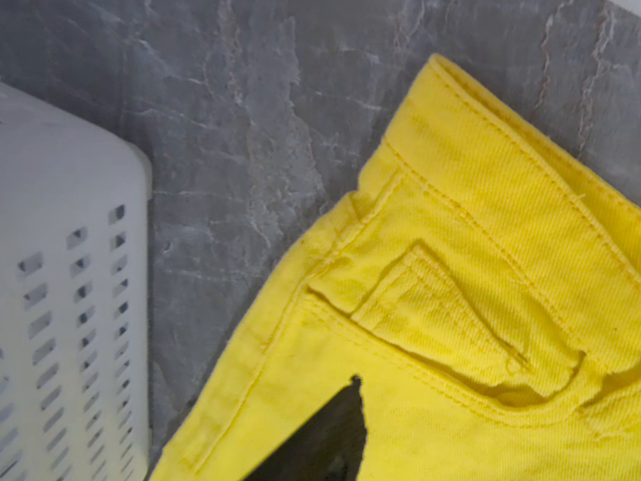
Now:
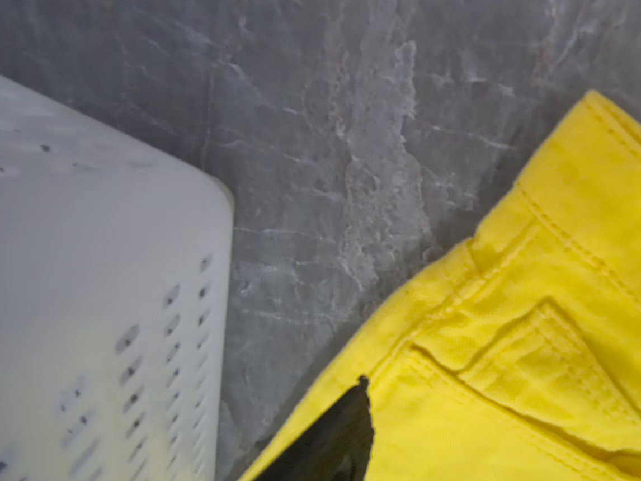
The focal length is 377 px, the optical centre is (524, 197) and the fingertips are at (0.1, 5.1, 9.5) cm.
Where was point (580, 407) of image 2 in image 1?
[451, 338]
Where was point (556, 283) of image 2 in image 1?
[422, 225]
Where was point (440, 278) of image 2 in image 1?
[327, 226]
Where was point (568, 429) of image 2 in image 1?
[454, 366]
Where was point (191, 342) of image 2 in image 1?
[106, 289]
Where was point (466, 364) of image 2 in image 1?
[356, 305]
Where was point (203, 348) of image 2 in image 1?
[122, 299]
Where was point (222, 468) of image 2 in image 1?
[158, 431]
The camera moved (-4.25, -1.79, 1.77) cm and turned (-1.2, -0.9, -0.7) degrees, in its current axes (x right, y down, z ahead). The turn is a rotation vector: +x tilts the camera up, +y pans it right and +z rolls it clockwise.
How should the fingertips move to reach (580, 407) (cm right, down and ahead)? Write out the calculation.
Match in image 1: (451, 338)
Lens distortion: small
With the camera's turn undone = (451, 338) rotated by (1.2, 0.9, 0.7) degrees = (456, 328)
Shift in x = 456 - 580 = -124 px
Pixels from centre = 456 - 524 = -68 px
Depth = (focal length · move right - pixels from centre · move ahead) / shift = (377 · (-4.25) - (-68) · 1.77) / (-124) = (-1602.25 - (-120.36)) / (-124) = -1481.89 / (-124) = 12.0 cm
Right of the camera ≈ 1.8 cm
Down from the camera ≈ 6.3 cm
From the fingertips = (right, down, depth) - fingertips = (1.8, 6.3, 12.0) - (0.1, 5.1, 9.5) = (1.7, 1.2, 2.5) cm
Would closing now pinch that exact spot? no
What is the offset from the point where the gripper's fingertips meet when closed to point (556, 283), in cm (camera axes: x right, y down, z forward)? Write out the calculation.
Match in image 1: (422, 225)
Lens distortion: small
With the camera's turn undone = (422, 225) rotated by (1.2, 0.9, 0.7) degrees = (428, 216)
Shift in x = 428 - 556 = -128 px
Pixels from centre = 428 - 524 = -96 px
Depth = (focal length · move right - pixels from centre · move ahead) / shift = (377 · (-4.25) - (-96) · 1.77) / (-128) = (-1602.25 - (-169.92)) / (-128) = -1432.33 / (-128) = 11.2 cm
Right of the camera ≈ 1.0 cm
Down from the camera ≈ 2.4 cm
From the fingertips = (right, down, depth) - fingertips = (1.0, 2.4, 11.2) - (0.1, 5.1, 9.5) = (0.9, -2.7, 1.7) cm
Would closing now pinch that exact spot? no
